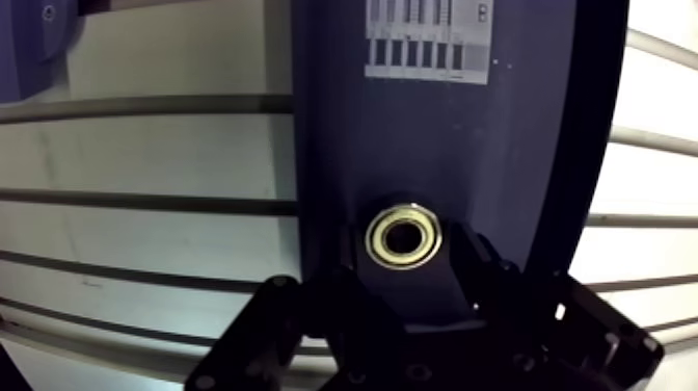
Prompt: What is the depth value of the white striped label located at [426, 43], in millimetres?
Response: 143 mm.

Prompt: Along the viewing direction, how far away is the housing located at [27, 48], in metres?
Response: 0.130 m.

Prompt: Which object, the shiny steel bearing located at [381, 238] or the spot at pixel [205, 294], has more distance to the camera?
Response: The spot at pixel [205, 294].

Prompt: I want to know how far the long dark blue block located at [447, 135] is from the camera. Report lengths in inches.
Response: 6.3 in.

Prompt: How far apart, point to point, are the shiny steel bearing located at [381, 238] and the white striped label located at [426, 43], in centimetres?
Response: 8.4 cm.

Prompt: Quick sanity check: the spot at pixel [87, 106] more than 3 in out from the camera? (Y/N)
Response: Y.

